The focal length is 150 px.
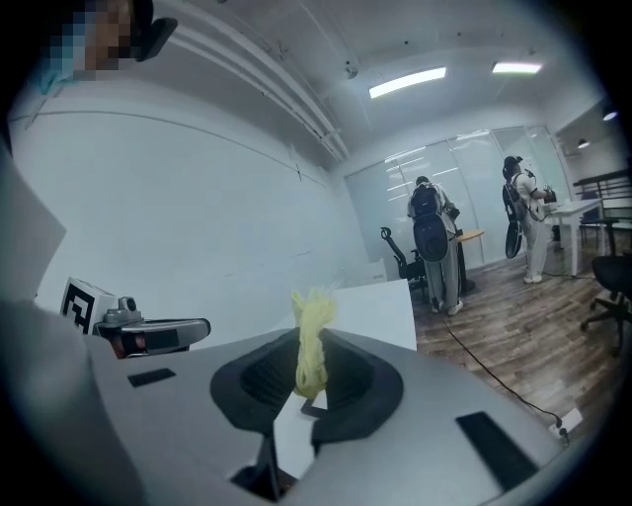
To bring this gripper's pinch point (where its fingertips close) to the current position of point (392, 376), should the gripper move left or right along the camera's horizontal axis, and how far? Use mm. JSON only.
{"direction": "right", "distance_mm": 45}

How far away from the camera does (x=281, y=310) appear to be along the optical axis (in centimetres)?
105.3

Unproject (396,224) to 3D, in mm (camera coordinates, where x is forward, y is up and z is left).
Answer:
(2380, 521, -1436)

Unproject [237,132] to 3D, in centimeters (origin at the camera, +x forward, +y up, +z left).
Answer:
(103.5, 109.9, 69.0)

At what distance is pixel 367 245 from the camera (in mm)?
2646

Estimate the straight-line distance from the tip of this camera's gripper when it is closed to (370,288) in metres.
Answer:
0.800

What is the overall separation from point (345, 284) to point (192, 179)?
131.3 centimetres

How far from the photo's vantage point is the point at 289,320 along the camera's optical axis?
700mm

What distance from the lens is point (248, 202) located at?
3.373ft

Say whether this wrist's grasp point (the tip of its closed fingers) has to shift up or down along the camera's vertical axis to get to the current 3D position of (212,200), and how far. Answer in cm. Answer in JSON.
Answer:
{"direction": "up", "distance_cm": 39.4}

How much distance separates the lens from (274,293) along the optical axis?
1.035 metres

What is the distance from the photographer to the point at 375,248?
8.502ft

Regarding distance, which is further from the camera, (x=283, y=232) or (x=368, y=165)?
(x=368, y=165)

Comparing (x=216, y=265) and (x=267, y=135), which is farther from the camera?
(x=267, y=135)

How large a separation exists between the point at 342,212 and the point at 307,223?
1318mm

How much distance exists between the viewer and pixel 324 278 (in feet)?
5.388

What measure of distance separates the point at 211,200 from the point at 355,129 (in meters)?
2.917

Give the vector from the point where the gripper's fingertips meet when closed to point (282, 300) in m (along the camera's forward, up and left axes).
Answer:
(0.979, -0.296, 0.227)

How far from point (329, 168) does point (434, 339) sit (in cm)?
307.8

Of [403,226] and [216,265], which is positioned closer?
[216,265]

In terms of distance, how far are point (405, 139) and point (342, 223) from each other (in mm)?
1942

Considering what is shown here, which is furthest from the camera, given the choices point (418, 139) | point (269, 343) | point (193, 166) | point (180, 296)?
point (418, 139)

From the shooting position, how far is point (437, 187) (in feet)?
3.792

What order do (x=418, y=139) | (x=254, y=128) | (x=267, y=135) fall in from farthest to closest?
(x=418, y=139) > (x=267, y=135) > (x=254, y=128)

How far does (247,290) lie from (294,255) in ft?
1.830

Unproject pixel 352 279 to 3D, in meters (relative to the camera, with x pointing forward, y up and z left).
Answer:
(1.167, -0.196, -0.305)

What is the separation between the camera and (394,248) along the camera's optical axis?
6.197 ft
